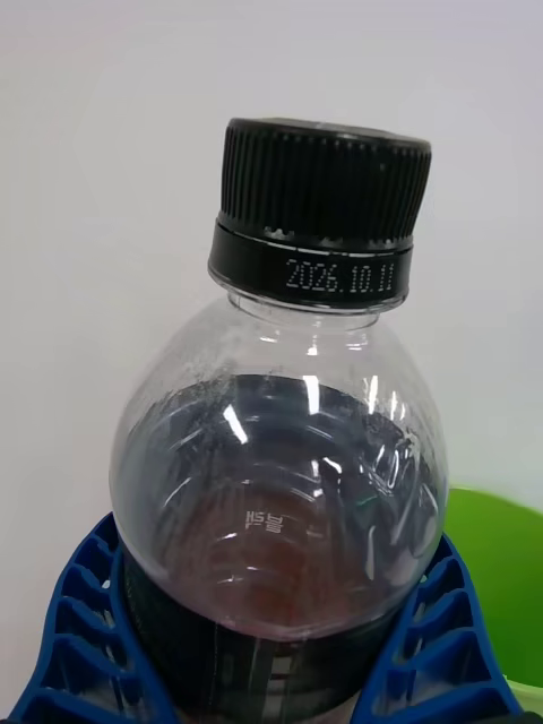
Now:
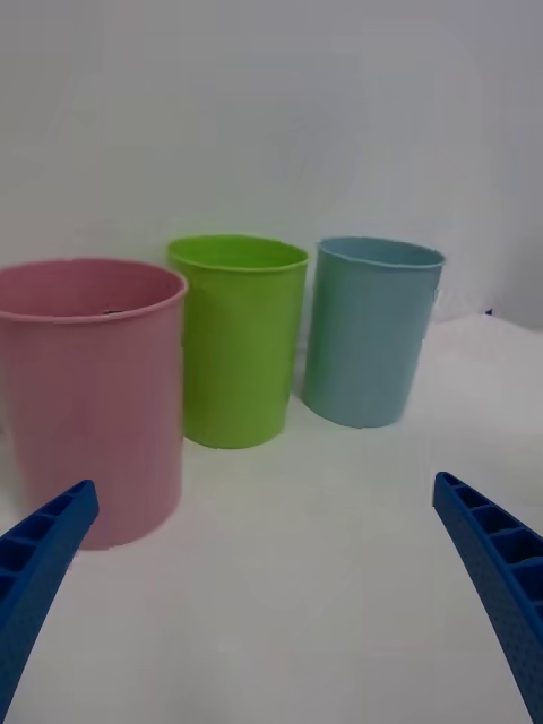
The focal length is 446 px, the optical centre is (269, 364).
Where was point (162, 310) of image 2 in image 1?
out of view
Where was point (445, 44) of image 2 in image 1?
out of view
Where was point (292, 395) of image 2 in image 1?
out of view
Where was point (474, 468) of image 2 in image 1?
out of view
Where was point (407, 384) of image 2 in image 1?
out of view
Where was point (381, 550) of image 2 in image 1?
out of view
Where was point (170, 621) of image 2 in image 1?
out of view
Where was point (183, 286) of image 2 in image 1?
out of view
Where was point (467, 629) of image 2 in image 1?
out of view
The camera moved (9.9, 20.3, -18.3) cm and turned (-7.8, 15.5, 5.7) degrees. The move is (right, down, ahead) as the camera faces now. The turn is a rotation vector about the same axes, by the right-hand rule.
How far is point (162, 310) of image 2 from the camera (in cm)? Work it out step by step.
Same point in image 1: out of view, so can't triangulate
Depth: about 33.0 cm
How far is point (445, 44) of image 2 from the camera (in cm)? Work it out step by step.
Same point in image 1: out of view, so can't triangulate
Depth: about 63.6 cm
